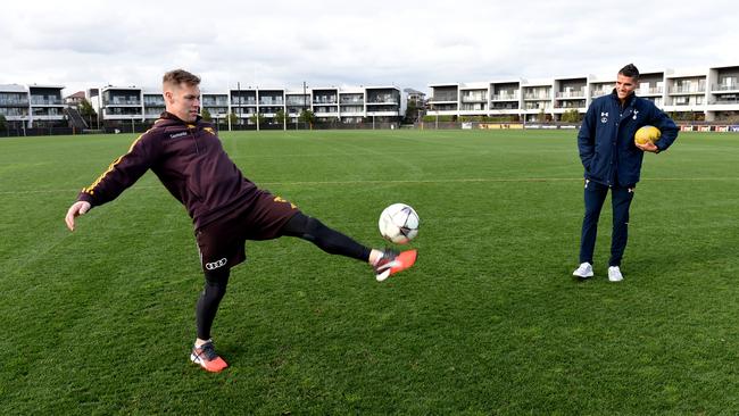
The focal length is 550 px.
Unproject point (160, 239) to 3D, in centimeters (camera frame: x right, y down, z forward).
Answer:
(-290, 43, 766)

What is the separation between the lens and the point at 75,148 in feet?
107

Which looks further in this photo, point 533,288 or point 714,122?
point 714,122

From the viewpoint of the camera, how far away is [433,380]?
3.54 metres

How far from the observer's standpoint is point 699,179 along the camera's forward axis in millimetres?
14117

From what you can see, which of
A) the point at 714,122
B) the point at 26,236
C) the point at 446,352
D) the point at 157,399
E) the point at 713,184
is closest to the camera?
the point at 157,399

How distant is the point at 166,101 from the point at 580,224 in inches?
266

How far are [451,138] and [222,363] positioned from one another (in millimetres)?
40146

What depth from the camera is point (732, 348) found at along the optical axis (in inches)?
156

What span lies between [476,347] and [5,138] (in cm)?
7639

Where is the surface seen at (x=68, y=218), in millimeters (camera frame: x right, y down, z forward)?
(-1835, 66, 3361)

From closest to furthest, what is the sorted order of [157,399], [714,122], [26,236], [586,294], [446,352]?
[157,399] → [446,352] → [586,294] → [26,236] → [714,122]

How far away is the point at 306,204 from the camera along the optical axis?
1064 centimetres

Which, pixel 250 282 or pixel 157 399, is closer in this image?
pixel 157 399

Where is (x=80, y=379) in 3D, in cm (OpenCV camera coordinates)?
(-188, 111, 358)

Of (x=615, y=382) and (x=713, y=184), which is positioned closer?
(x=615, y=382)

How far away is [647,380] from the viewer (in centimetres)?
350

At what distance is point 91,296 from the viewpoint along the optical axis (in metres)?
5.23

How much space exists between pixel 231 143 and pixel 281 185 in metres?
23.6

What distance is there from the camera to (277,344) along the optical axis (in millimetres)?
4133

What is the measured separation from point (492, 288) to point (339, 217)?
4230 mm

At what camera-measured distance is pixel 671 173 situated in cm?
1541

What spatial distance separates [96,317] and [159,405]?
1765mm
